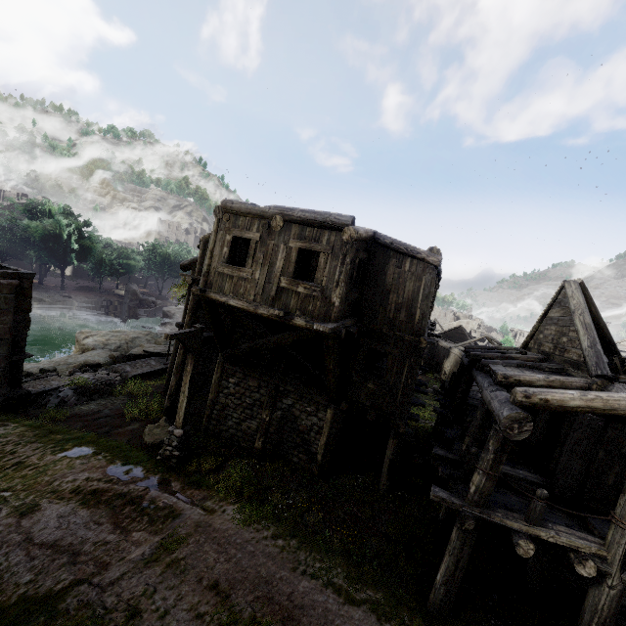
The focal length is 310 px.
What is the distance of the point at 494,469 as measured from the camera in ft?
21.8

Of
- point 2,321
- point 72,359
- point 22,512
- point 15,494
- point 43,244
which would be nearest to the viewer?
point 22,512

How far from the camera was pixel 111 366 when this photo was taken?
68.4ft

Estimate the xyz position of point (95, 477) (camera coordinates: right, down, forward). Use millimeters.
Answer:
(-6301, 4772, 9062)

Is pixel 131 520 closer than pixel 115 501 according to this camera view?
Yes

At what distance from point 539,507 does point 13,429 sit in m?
16.0

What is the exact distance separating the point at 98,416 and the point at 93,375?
19.7 feet

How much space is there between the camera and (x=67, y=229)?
44250mm

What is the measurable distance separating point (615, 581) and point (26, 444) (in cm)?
1555

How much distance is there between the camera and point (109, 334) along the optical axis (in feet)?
92.4

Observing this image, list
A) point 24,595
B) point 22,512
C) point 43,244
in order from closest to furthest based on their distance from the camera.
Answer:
point 24,595 < point 22,512 < point 43,244

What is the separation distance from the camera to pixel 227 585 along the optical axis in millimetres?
6559

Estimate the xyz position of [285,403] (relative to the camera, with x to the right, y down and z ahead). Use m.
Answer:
(-1.04, 3.36, 11.64)

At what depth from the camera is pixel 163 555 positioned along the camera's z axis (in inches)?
276

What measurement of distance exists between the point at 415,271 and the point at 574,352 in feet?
17.9

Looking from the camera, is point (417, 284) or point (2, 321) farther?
point (2, 321)

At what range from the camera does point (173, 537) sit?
7473 millimetres

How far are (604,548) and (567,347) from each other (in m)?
6.28

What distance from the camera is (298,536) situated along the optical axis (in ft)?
27.0

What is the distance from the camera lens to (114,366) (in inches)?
823

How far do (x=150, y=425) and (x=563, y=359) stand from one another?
49.2ft

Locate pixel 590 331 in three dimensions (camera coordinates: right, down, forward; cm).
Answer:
(833, 54, 940)

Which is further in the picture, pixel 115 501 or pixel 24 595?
pixel 115 501
